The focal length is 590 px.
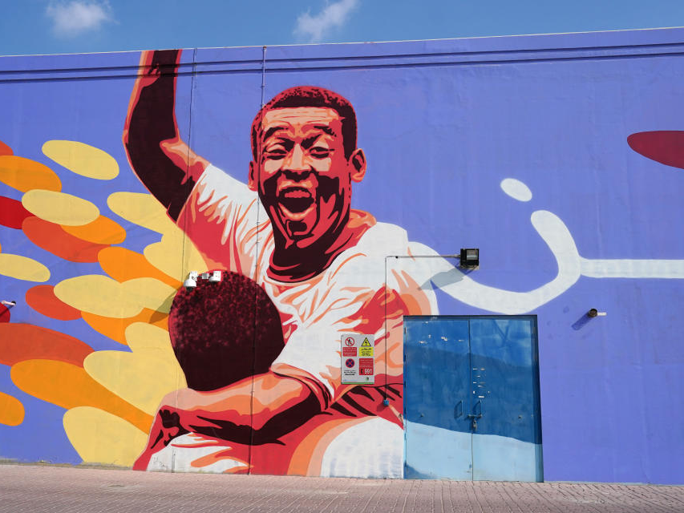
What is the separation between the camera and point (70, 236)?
1099 centimetres

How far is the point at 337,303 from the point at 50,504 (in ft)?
16.8

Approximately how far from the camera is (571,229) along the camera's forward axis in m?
9.98

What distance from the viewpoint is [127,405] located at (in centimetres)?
1042

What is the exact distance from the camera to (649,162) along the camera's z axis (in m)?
10.1

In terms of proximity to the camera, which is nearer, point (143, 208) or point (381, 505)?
point (381, 505)

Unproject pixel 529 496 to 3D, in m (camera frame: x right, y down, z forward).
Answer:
(2.67, 3.42, 8.38)

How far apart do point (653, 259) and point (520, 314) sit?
2.40m

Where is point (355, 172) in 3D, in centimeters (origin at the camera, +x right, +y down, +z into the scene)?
(24, -150, 1058)

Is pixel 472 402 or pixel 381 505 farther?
pixel 472 402

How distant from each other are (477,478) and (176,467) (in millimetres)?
5087

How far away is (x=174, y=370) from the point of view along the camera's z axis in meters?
10.4

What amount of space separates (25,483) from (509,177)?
30.2 ft

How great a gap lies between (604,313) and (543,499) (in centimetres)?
327

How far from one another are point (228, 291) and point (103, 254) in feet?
8.10

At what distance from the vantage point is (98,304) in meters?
10.7

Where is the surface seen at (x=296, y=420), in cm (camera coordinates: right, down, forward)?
(-78, 279, 1004)

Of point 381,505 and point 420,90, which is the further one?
point 420,90

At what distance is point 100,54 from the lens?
1144cm

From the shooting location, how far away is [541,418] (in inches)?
377

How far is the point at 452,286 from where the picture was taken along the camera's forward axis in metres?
10.1
